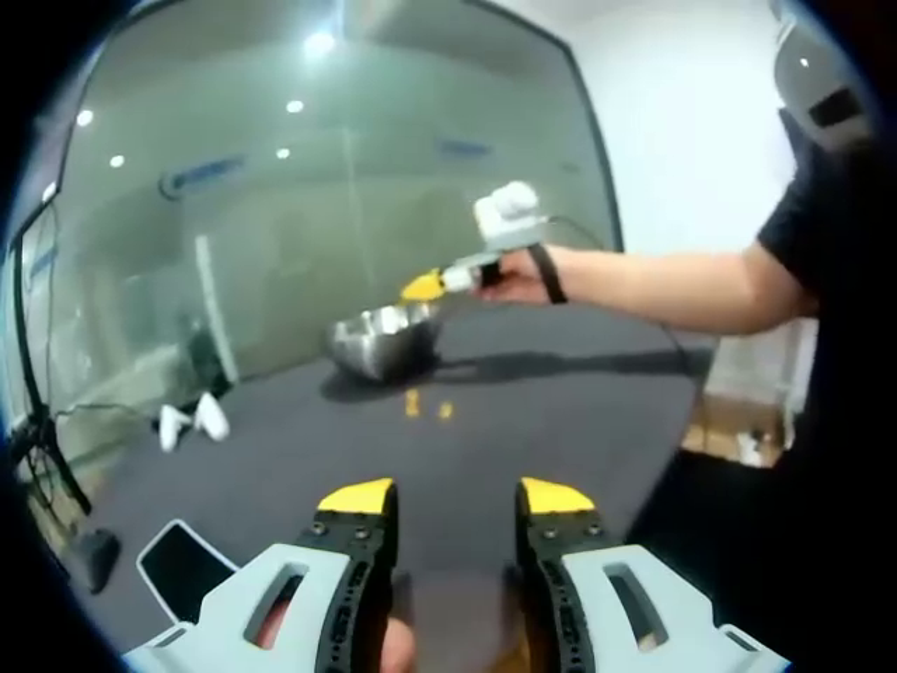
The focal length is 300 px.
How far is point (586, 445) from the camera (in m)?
0.231
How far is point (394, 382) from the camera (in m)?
0.439
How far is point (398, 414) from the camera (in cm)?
34.2
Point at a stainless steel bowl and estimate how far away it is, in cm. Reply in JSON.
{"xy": [387, 344], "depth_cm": 37.5}
